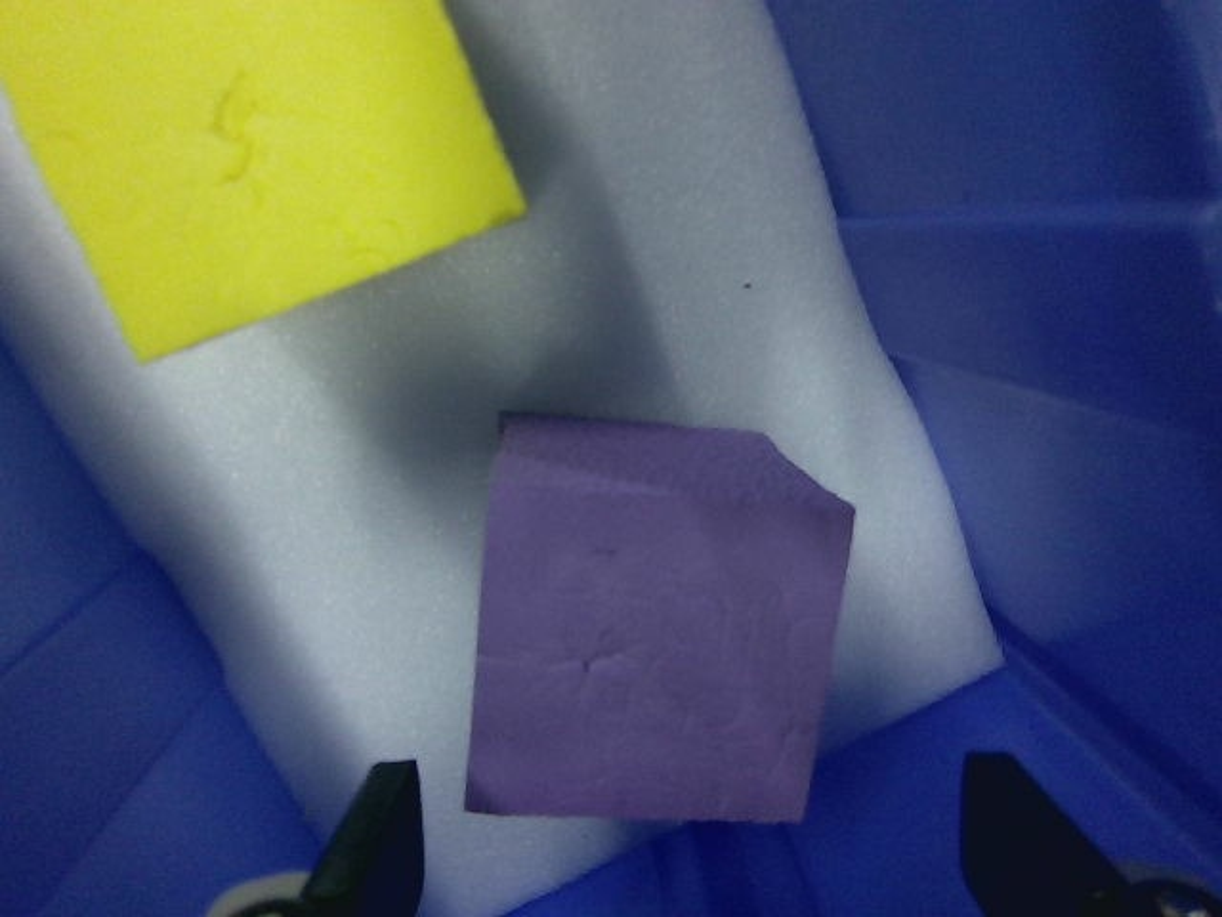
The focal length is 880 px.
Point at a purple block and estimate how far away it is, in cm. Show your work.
Location: (650, 623)
Endpoints: (480, 612), (832, 640)
Size in the image = √((832 − 480)² + (640 − 612)²) = 353 px
Real size ≈ 5.8 cm
Depth = focal length × real size / size in the image = 880 × 5.8 / 353 = 14.5 cm
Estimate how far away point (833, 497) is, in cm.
14.9
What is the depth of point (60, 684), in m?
0.157
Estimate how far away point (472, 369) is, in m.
0.196
